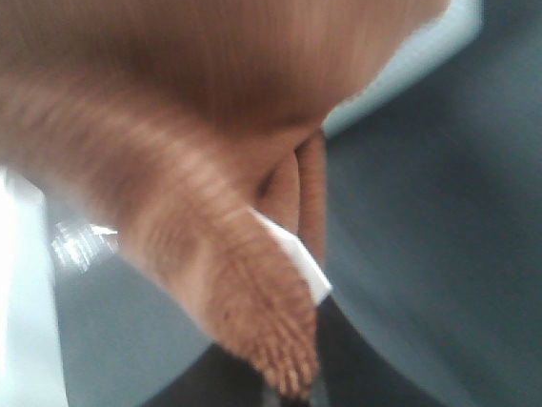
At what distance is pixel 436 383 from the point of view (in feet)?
0.98

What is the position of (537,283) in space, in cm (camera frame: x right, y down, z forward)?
(16.8, 5.0, 30.1)

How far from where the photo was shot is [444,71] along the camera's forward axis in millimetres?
395

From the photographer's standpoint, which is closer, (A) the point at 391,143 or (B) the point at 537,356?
(B) the point at 537,356

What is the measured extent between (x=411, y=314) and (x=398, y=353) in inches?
1.03

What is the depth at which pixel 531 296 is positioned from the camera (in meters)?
0.30

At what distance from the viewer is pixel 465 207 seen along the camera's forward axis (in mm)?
336

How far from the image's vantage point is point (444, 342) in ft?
1.00

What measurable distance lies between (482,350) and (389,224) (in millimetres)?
101

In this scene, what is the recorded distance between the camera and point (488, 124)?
0.36m

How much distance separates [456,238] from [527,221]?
4.6 centimetres

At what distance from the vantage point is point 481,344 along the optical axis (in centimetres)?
29.8

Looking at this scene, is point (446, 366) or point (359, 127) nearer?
point (446, 366)

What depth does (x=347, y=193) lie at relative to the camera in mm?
373

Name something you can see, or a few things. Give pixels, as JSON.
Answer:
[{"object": "towel", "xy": [170, 108]}]

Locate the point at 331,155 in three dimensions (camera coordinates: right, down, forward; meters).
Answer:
(0.050, -0.040, 0.394)

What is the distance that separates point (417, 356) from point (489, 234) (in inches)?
3.71
